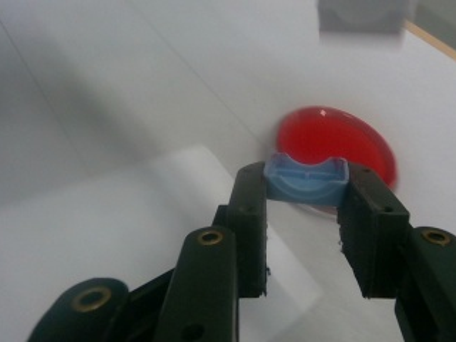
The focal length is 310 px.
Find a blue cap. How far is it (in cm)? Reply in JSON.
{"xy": [305, 177], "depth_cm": 8.1}
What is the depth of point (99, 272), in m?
0.122
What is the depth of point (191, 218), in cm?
14.7
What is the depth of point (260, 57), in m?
0.256
